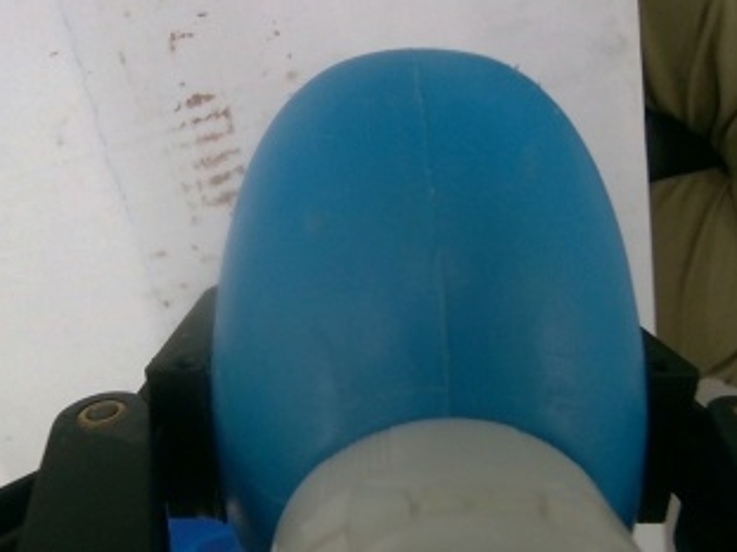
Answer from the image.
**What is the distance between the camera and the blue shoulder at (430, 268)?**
72 millimeters

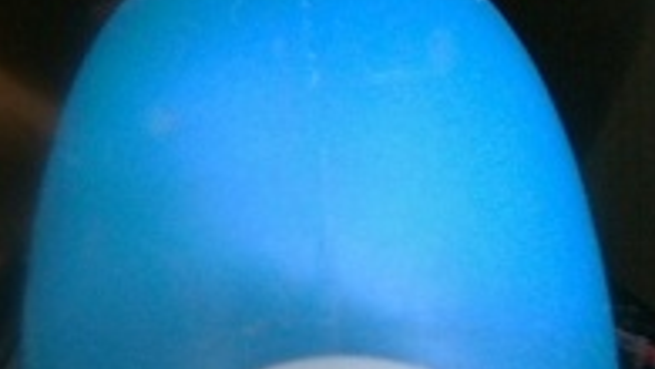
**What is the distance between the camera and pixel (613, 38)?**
91 millimeters

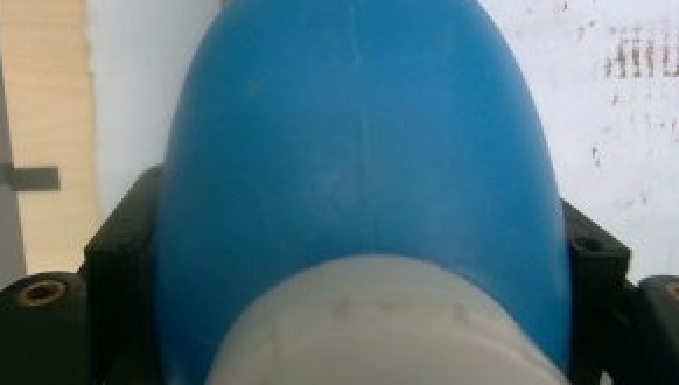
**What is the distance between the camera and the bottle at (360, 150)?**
72 millimeters

